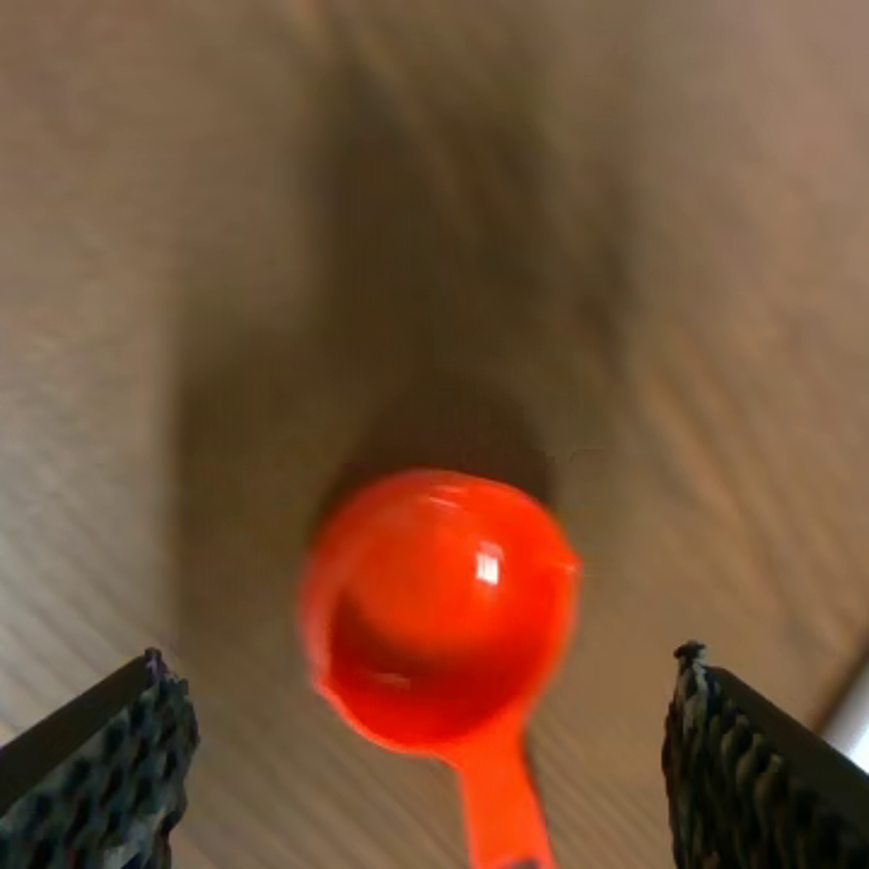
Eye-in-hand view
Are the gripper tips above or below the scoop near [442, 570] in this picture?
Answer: below
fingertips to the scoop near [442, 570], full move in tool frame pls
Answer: right: 0.3 centimetres; down: 5.1 centimetres; forward: 10.0 centimetres
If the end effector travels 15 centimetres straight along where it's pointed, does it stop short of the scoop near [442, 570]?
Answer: no
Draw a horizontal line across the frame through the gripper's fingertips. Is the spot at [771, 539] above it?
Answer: yes
